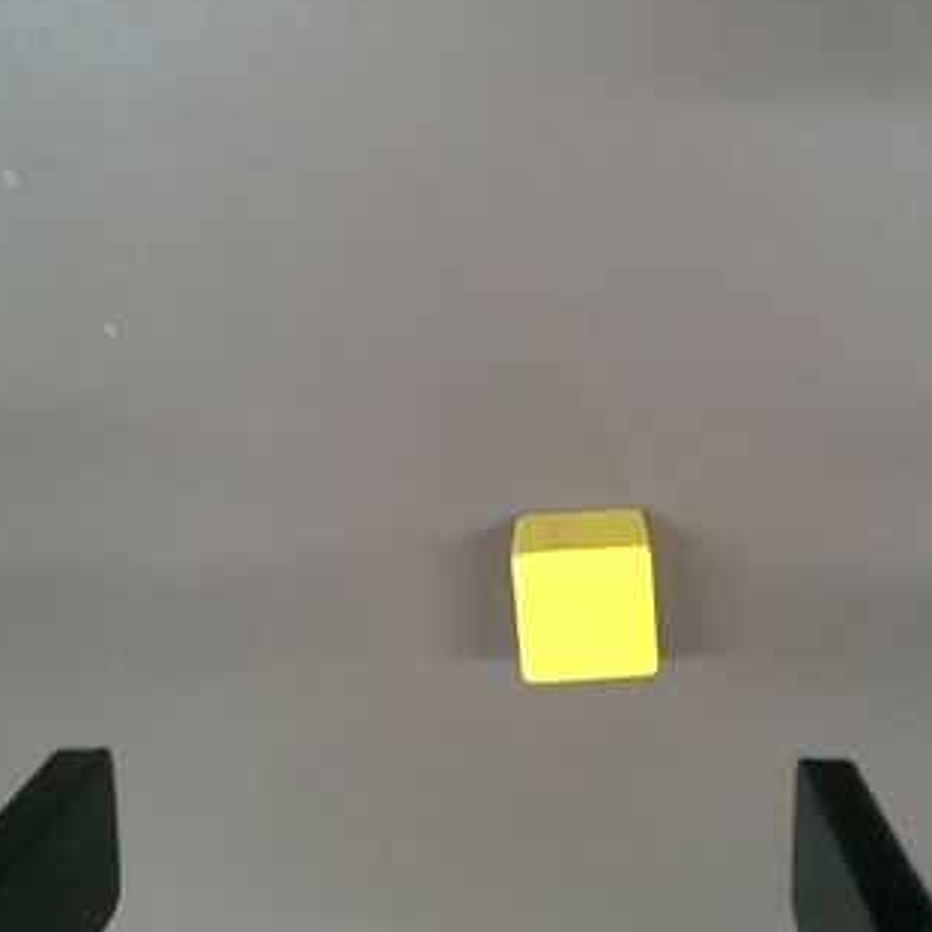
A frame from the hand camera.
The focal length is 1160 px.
the block measured width	4.9 cm
the block depth	41.1 cm
